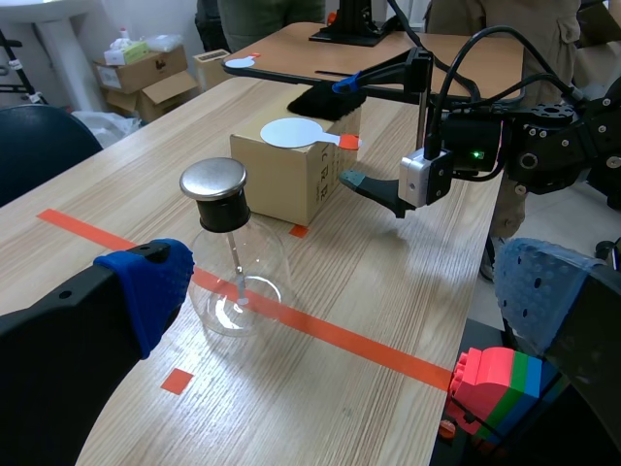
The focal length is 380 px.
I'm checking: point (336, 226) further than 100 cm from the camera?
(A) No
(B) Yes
(A)

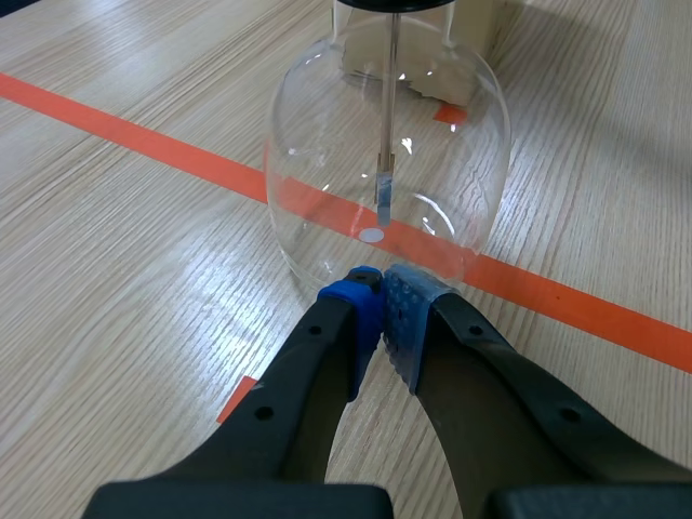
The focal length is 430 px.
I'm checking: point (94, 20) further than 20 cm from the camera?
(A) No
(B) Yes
(B)

